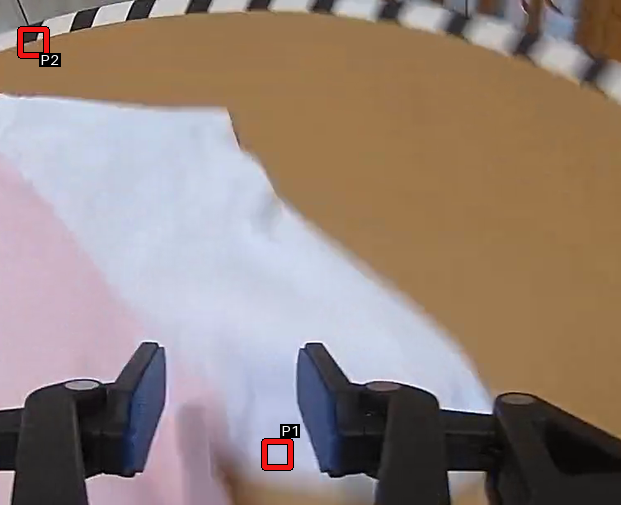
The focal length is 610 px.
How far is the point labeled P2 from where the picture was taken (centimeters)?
41.9
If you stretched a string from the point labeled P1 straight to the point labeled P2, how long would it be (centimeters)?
37.2
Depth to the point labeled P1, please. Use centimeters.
21.0
